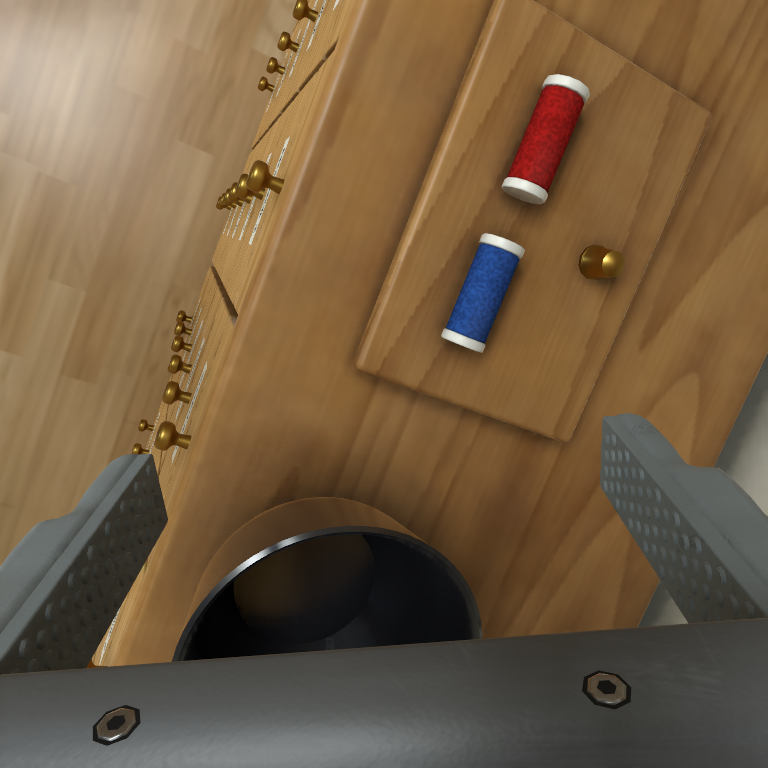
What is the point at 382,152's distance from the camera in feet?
1.046

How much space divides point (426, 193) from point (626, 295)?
5.19 inches

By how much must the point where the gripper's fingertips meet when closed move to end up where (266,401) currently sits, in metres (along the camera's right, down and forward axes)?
(-0.059, -0.013, 0.170)

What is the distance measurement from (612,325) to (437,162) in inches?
5.40

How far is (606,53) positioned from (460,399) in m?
0.191

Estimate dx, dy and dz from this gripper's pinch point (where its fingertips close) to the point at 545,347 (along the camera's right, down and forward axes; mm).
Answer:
(91, -42, 194)

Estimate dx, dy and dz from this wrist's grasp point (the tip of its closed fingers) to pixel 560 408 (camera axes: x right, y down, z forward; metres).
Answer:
(0.102, -0.008, 0.206)

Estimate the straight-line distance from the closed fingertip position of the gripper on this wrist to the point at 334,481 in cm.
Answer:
19.5

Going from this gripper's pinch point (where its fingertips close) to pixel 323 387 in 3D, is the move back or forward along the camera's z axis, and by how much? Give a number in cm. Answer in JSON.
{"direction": "forward", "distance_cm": 17.6}

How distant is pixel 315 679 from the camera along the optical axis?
0.070m

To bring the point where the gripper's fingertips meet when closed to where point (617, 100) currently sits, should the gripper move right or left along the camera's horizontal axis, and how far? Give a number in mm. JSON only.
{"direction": "right", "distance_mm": 123}

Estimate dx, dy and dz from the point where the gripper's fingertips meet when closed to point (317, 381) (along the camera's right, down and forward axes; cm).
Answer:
(-3.4, -2.3, 17.5)

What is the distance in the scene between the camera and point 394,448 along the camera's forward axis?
35.9cm

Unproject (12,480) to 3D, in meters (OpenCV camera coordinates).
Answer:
(-0.680, 0.177, 1.177)

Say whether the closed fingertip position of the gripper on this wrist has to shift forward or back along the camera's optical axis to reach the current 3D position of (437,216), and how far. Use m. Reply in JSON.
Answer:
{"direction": "forward", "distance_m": 0.159}

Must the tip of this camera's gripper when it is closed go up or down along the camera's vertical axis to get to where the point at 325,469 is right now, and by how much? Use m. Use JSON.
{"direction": "down", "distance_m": 0.025}

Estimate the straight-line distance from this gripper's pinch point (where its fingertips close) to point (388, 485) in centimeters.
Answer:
20.4

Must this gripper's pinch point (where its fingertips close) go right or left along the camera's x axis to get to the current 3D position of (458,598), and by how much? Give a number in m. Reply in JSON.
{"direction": "right", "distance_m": 0.036}

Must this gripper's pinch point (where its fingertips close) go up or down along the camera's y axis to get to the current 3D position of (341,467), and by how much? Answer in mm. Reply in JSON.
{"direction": "down", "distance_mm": 24}

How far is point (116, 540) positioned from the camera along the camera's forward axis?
135 millimetres
